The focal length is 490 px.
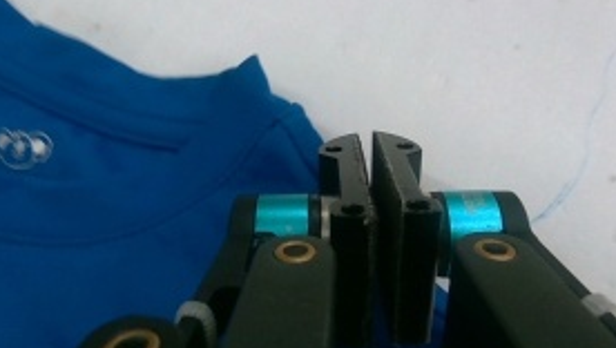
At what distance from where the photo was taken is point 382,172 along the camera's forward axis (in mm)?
95

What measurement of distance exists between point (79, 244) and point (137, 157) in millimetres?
26

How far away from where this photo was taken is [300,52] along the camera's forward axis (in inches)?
5.81

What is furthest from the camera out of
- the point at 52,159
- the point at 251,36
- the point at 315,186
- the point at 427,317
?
the point at 251,36

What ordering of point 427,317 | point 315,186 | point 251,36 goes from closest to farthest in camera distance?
point 427,317, point 315,186, point 251,36

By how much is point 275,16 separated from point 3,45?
3.36 inches

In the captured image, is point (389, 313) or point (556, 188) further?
point (556, 188)

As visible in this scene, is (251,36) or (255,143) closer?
(255,143)

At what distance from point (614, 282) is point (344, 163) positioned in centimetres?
6.8

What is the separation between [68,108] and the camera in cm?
13.6

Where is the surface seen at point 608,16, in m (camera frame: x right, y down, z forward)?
(0.090, -0.047, 0.143)

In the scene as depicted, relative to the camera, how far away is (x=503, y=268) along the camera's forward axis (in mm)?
68

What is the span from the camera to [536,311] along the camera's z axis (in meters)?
0.059

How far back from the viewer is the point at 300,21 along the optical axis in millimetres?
154

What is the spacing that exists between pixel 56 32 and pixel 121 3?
25 mm

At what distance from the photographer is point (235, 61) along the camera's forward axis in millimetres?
148

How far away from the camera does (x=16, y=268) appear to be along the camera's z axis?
119 mm

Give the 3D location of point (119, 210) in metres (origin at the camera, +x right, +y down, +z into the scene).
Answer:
(-0.047, 0.009, 0.121)

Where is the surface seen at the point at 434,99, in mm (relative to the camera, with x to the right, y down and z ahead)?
(35, -21, 135)

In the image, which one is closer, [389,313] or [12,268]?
[389,313]

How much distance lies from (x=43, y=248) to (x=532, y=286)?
11.1 cm

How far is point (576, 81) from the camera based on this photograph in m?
0.134

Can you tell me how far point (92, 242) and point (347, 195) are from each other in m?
0.068
